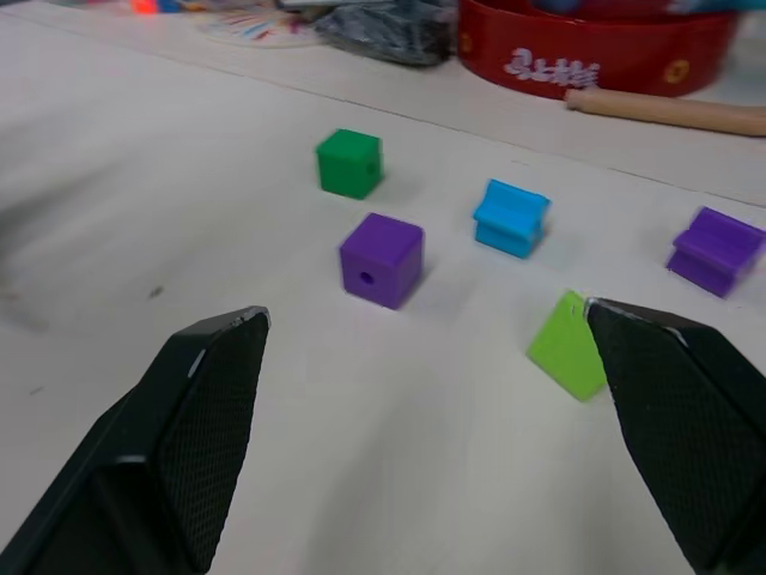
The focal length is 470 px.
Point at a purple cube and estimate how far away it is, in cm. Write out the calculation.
Position in the image: (381, 254)
Endpoints: (367, 299), (394, 219)
Size in pixels = √((394 − 367)² + (299 − 219)²) = 84 px
True size ≈ 3.9 cm
Depth = focal length × true size / size in pixels = 470 × 3.9 / 84 = 21.8 cm
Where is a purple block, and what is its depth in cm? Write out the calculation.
Position in the image: (719, 248)
Endpoints: (698, 284), (731, 218)
Size in pixels = √((731 − 698)² + (284 − 218)²) = 74 px
True size ≈ 3.3 cm
Depth = focal length × true size / size in pixels = 470 × 3.3 / 74 = 21.0 cm
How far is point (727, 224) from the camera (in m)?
0.21
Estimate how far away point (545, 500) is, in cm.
14.2
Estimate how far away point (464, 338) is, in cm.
20.4
